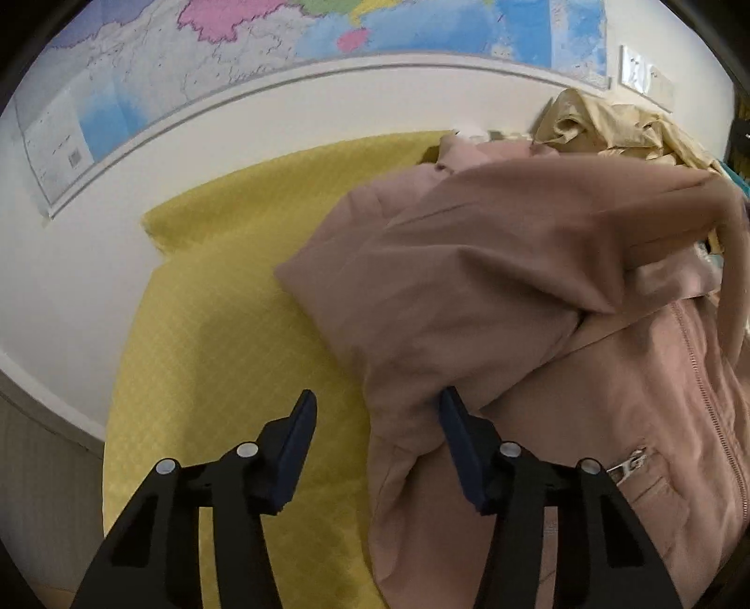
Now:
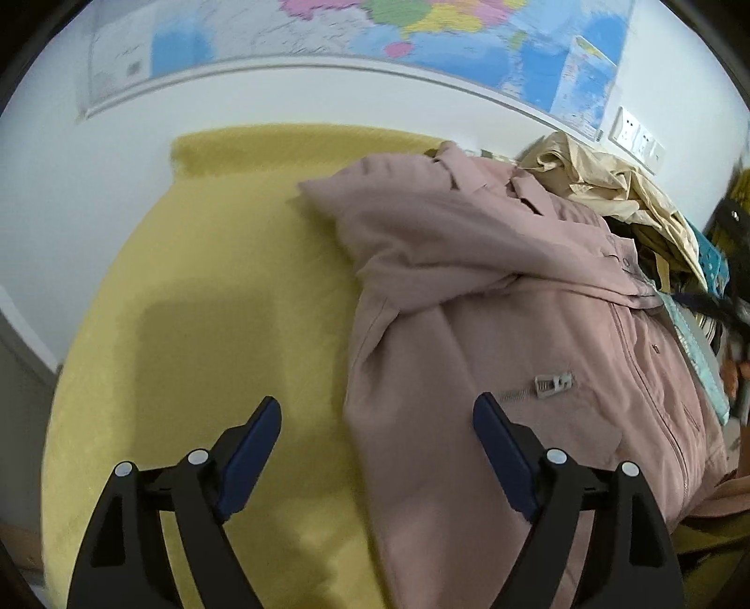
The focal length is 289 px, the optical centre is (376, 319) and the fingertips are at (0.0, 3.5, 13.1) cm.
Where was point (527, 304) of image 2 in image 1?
[591, 361]
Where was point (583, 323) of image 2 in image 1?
[653, 357]
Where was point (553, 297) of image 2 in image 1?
[620, 337]
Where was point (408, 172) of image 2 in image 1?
[407, 199]
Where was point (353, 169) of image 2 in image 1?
[337, 220]
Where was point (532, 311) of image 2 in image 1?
[598, 370]
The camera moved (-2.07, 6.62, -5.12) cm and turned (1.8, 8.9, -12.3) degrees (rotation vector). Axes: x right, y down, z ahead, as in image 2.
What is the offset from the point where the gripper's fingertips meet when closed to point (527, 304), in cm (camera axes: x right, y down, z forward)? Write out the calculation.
In image 1: (591, 361)
Lens distortion: too large to triangulate
Depth: about 20.4 cm
Right of the camera: about 11.9 cm
Down from the camera: about -1.2 cm
Offset = (right, down, depth) - fingertips = (11.9, -1.2, 20.4) - (0.0, 3.5, 13.1) = (11.9, -4.7, 7.3) cm
Between the fingers? no
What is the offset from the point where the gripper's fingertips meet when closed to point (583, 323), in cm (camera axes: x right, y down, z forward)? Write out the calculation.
In image 1: (653, 357)
Lens distortion: too large to triangulate
Depth: about 20.3 cm
Right of the camera: about 18.0 cm
Down from the camera: about 0.3 cm
Offset = (right, down, depth) - fingertips = (18.0, 0.3, 20.3) - (0.0, 3.5, 13.1) = (18.0, -3.2, 7.2) cm
Between the fingers? no
